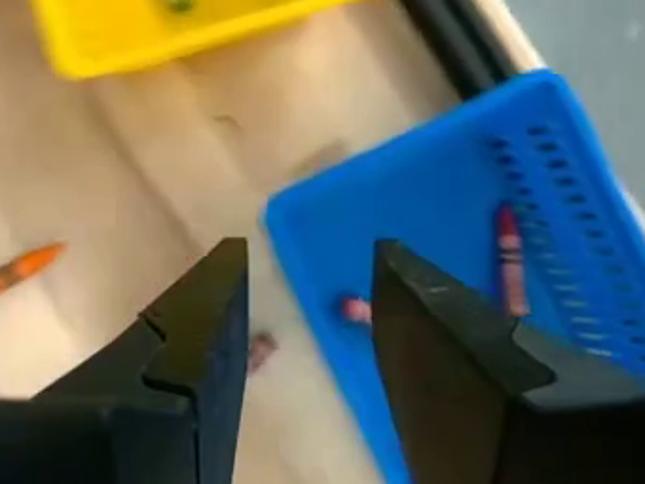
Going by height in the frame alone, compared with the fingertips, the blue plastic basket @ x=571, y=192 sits higher.
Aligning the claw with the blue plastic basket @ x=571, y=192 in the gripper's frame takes 3.8 inches to the right and 1.1 inches down.
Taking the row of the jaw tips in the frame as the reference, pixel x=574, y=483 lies below it.
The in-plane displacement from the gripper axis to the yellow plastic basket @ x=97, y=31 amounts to 3.1 inches to the left and 0.9 inches up.
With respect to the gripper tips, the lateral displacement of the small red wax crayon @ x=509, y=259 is 3.4 inches to the right.
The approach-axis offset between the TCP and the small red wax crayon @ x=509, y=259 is 5.0 inches.
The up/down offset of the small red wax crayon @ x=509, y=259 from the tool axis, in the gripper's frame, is 2.6 inches down.
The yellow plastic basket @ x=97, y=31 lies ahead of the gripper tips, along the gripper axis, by 5.9 inches.
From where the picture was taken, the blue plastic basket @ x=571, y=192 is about 8.7 inches away.
